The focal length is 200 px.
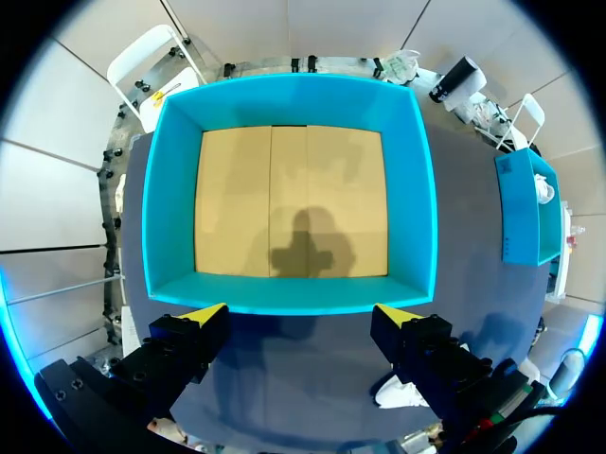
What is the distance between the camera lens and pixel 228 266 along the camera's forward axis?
337 millimetres

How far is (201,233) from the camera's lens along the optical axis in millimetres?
337

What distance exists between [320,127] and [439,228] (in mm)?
315

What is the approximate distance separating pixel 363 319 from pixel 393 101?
383 mm

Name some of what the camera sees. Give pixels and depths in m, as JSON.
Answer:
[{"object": "shoebox", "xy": [417, 189], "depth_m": 0.236}]

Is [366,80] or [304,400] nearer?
[366,80]

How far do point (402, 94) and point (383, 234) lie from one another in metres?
0.240

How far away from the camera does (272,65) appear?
114.3 centimetres

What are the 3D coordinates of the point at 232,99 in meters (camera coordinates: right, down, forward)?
(-0.106, -0.203, 0.246)

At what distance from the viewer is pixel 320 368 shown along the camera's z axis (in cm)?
34.2

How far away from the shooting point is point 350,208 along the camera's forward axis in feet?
1.111

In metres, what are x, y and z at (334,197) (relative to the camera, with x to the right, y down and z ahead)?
(0.057, -0.059, 0.339)

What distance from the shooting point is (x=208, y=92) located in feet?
0.709

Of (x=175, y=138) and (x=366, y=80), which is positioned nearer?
(x=366, y=80)

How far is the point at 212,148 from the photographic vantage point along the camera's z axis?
33.6cm

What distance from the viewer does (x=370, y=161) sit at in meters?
0.338

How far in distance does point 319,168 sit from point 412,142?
16.5 cm

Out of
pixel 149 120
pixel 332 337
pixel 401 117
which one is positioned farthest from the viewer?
pixel 149 120
